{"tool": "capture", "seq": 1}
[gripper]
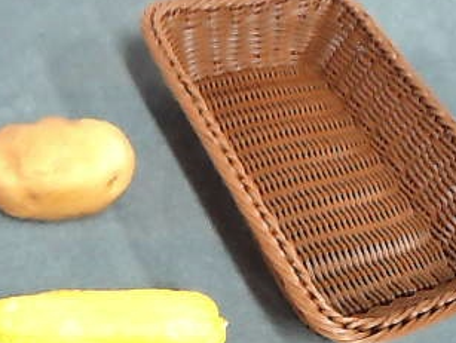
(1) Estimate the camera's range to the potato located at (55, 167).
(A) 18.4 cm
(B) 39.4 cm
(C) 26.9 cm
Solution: B
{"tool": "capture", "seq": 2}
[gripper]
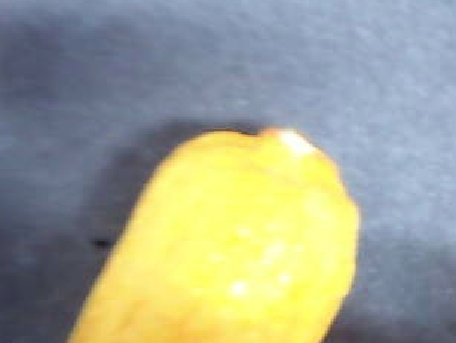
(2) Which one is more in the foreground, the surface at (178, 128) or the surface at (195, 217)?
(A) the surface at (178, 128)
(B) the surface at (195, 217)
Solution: B
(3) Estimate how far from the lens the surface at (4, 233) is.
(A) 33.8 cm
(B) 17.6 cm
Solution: B
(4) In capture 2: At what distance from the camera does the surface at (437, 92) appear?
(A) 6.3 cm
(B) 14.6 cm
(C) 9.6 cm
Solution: B
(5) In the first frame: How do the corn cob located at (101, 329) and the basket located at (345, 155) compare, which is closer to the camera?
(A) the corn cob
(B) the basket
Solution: A
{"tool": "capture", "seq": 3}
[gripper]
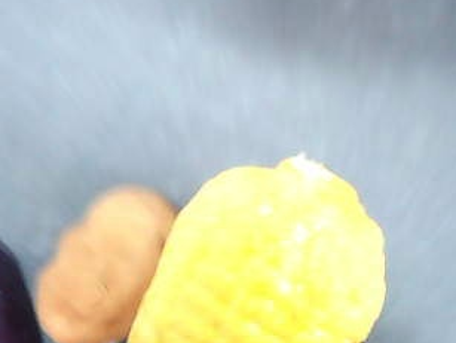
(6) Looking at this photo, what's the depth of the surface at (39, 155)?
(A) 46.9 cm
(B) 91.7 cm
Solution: A
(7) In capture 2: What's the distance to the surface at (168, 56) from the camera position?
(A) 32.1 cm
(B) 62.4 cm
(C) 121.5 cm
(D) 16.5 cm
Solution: D
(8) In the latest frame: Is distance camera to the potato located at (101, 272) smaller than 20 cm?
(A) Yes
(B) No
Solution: B
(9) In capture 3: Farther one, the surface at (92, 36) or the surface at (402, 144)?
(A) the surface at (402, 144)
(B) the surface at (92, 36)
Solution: B
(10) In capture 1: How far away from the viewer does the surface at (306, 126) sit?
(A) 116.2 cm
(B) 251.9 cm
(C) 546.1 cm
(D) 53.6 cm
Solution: D
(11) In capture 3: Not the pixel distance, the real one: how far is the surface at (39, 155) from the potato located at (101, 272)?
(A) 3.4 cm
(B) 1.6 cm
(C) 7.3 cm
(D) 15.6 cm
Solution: D
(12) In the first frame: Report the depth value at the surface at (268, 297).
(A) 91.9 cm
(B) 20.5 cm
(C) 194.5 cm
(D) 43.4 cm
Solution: D
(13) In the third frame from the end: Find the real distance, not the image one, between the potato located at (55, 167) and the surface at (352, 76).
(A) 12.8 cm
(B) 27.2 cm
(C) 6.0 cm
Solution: B
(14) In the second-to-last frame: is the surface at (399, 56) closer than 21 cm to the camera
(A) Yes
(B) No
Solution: A
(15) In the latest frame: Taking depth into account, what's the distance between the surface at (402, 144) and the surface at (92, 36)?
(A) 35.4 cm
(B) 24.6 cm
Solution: B
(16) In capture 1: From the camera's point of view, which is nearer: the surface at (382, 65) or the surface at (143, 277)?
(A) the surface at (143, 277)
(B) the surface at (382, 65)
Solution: A
